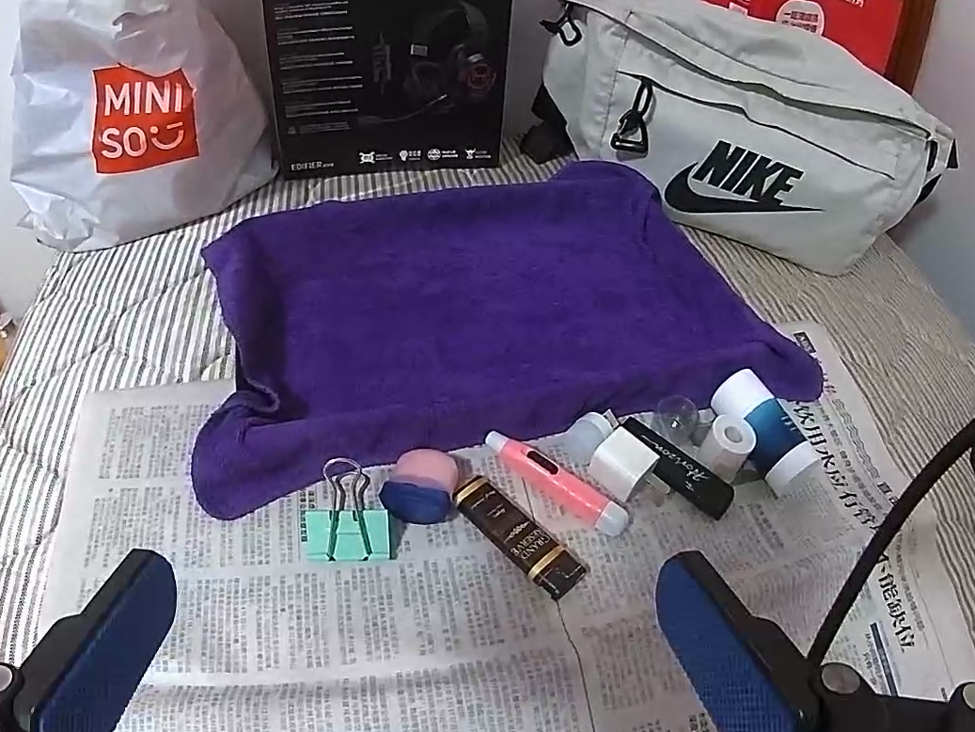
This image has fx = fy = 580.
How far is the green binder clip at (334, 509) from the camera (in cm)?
28.6
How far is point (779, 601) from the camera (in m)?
0.24
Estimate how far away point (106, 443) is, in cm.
31.9
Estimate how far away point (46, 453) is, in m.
0.32
